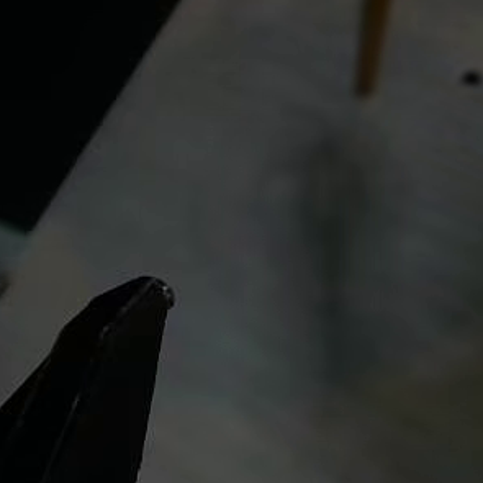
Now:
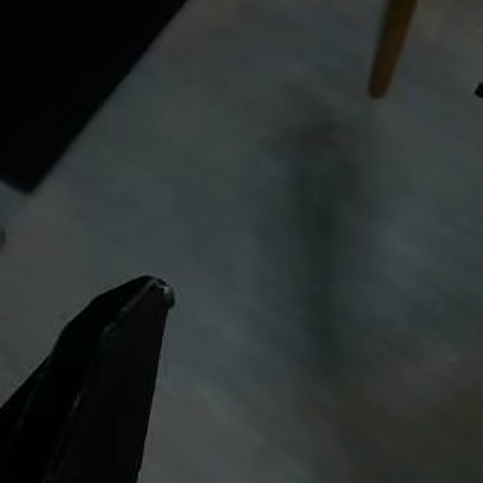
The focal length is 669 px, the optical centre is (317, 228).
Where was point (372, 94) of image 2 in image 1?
[358, 94]
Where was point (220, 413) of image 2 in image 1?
[239, 434]
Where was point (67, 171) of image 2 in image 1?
[62, 206]
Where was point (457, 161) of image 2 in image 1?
[452, 152]
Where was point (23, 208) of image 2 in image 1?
[25, 248]
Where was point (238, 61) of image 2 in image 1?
[220, 77]
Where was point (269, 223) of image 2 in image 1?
[269, 236]
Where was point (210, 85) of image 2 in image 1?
[195, 105]
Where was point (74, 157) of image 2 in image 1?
[68, 193]
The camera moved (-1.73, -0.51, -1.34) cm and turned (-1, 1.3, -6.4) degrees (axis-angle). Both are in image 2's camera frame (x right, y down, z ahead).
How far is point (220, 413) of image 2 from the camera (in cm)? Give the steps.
Match in image 1: (239, 434)
Lens distortion: small
Without the rotation = (239, 434) rotated by (1, -1.3, 6.4) degrees = (202, 411)
Disparity in x = 202 - 220 = -18 px
Pixels from centre = 202 - 317 = -115 px
Depth = (focal length · move right - pixels from centre · move ahead) / disparity = (669 · (-1.73) - (-115) · (-1.34)) / (-18) = (-1157.37 - 154.1) / (-18) = -1311.47 / (-18) = 72.9 cm
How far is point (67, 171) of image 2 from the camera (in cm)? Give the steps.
Match in image 1: (62, 206)
Lens distortion: small
Without the rotation = (62, 206) rotated by (1, -1.3, 6.4) degrees = (49, 165)
Disparity in x = 49 - 67 = -18 px
Pixels from centre = 49 - 317 = -268 px
Depth = (focal length · move right - pixels from centre · move ahead) / disparity = (669 · (-1.73) - (-268) · (-1.34)) / (-18) = (-1157.37 - 359.12) / (-18) = -1516.49 / (-18) = 84.2 cm
